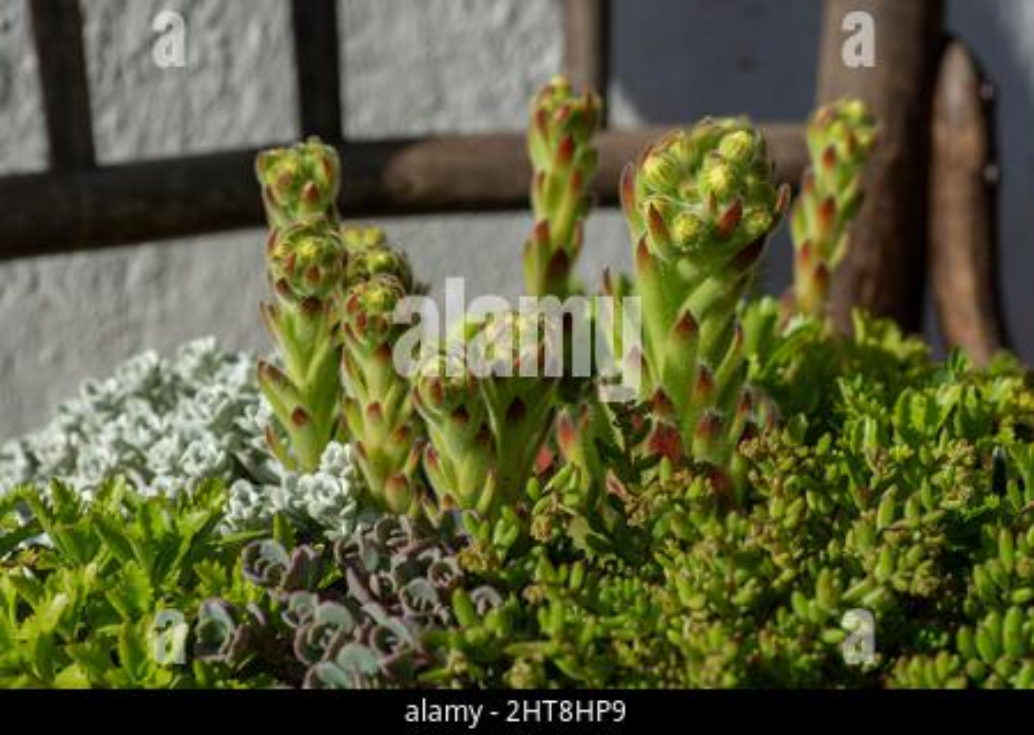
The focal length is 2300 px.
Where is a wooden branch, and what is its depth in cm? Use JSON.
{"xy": [963, 210], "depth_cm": 97.4}
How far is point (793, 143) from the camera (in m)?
0.98
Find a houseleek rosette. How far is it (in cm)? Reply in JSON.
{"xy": [699, 276], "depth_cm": 60.5}
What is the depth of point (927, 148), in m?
0.98
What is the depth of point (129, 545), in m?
0.60
